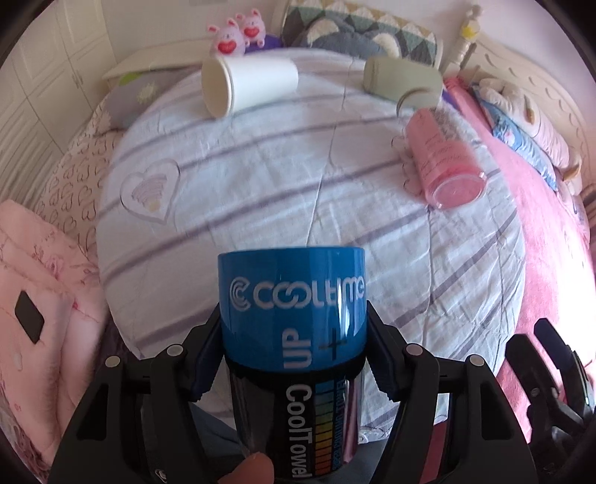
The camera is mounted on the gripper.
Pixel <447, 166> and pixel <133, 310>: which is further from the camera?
pixel <447, 166>
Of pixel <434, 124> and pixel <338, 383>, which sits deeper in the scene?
pixel <434, 124>
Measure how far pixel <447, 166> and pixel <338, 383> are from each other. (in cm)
roughly 17.9 centimeters
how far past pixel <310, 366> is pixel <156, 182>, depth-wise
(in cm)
roughly 10.4 centimeters
